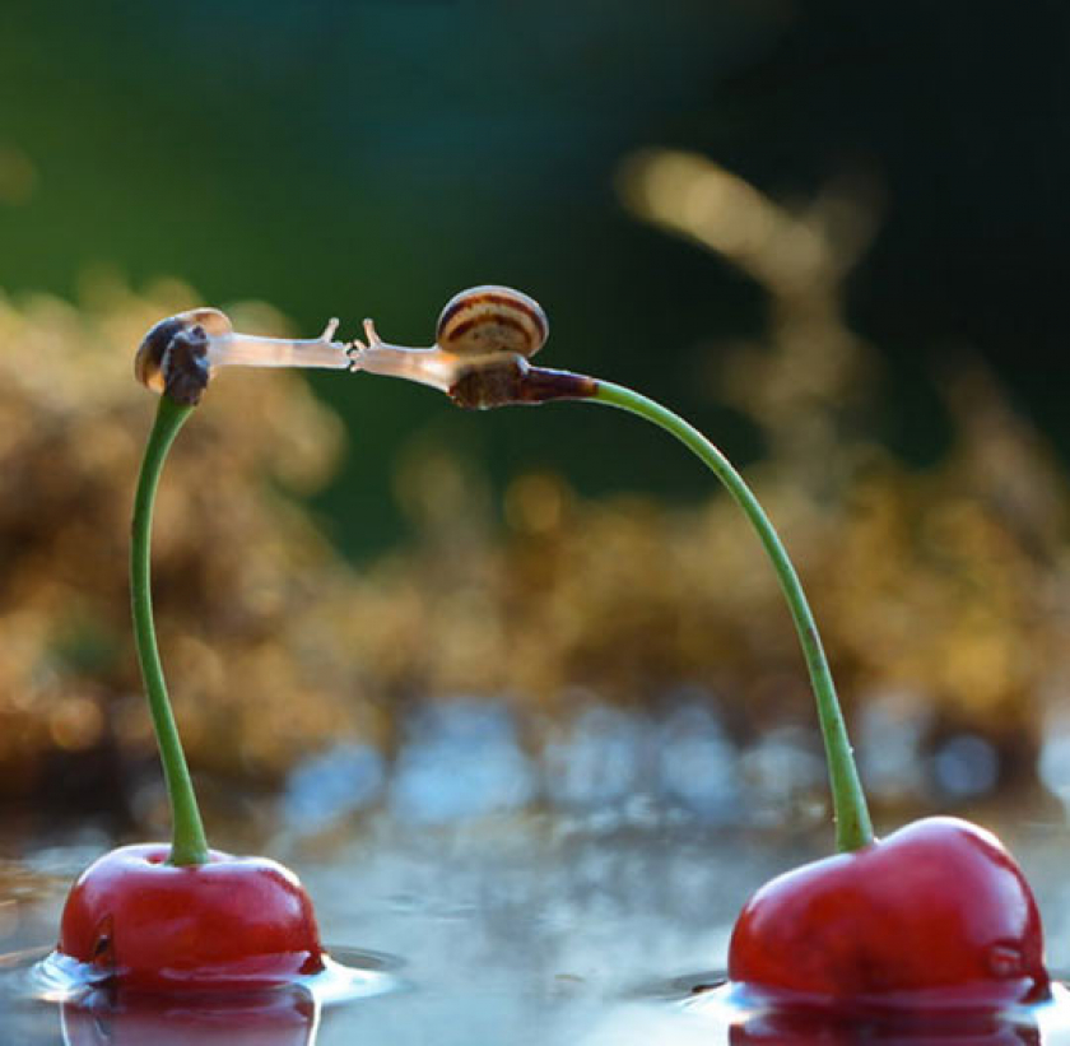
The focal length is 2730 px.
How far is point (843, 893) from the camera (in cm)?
19.8
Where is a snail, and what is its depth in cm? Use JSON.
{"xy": [475, 351], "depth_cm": 19.3}
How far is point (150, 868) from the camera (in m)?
0.209
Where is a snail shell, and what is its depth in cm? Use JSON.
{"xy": [492, 322], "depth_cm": 19.2}
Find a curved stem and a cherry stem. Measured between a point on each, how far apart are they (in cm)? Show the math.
Curved stem: at (149, 651), depth ≈ 21.4 cm
Cherry stem: at (796, 603), depth ≈ 21.0 cm
Offset in the image plane ≈ 5.0 cm
Depth offset = 21.4 - 21.0 = 0.4 cm
Total distance = √(offset in the image plane² + depth offset²) = √(5.0² + 0.4²) = 5.0 cm
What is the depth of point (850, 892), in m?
0.198
